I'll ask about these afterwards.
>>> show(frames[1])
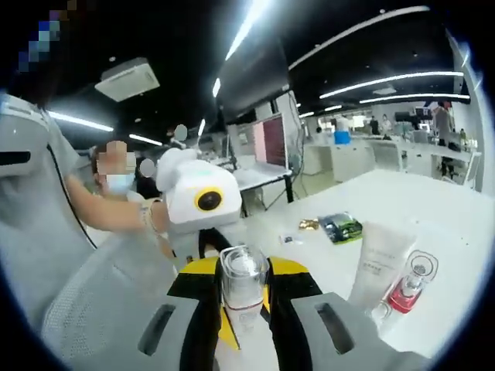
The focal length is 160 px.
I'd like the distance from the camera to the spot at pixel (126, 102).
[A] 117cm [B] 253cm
[B] 253cm
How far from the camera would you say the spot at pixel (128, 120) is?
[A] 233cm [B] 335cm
[B] 335cm
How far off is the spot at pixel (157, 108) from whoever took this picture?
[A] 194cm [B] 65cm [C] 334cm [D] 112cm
[C] 334cm
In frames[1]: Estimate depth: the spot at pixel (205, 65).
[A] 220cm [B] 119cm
[A] 220cm
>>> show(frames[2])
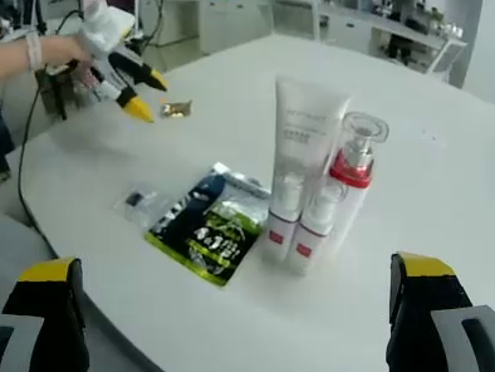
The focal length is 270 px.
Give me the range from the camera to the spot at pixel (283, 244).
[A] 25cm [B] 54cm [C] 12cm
[A] 25cm
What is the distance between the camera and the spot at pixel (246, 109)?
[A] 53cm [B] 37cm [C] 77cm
[A] 53cm
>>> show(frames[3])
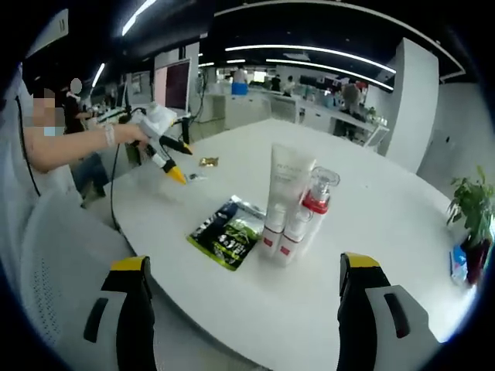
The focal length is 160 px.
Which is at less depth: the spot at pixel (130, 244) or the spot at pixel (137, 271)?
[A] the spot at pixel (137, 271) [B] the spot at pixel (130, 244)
[A] the spot at pixel (137, 271)
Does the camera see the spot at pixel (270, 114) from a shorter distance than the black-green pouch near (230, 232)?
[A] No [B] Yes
[A] No
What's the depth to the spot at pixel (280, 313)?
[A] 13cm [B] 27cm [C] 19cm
[C] 19cm
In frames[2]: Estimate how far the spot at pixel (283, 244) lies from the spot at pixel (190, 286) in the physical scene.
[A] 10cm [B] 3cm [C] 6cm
[A] 10cm
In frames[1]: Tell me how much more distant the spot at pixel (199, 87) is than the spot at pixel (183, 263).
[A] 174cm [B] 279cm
[B] 279cm
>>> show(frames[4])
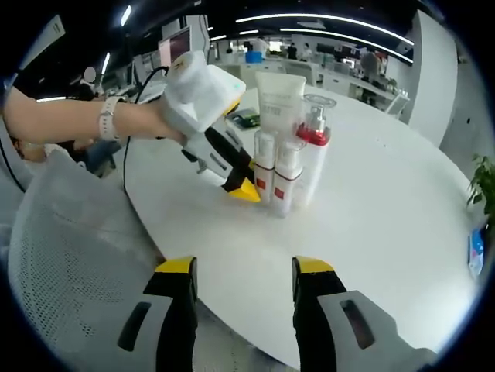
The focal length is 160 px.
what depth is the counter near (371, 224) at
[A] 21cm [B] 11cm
[A] 21cm
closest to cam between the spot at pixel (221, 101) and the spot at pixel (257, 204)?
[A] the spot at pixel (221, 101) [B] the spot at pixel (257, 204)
[A] the spot at pixel (221, 101)
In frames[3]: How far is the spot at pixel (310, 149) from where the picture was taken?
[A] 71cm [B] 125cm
[A] 71cm
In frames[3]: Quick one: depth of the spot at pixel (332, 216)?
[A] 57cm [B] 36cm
[B] 36cm
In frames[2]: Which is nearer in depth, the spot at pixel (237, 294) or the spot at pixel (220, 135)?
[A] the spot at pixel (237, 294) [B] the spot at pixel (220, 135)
[A] the spot at pixel (237, 294)
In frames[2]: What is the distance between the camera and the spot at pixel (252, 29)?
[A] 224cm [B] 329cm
[A] 224cm
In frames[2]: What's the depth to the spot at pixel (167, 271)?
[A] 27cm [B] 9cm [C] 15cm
[A] 27cm
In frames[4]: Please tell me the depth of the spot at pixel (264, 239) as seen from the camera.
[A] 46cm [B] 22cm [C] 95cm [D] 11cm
[B] 22cm
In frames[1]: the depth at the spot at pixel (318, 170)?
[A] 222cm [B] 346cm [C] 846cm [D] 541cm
[B] 346cm
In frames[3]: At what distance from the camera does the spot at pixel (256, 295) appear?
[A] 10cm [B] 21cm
[B] 21cm
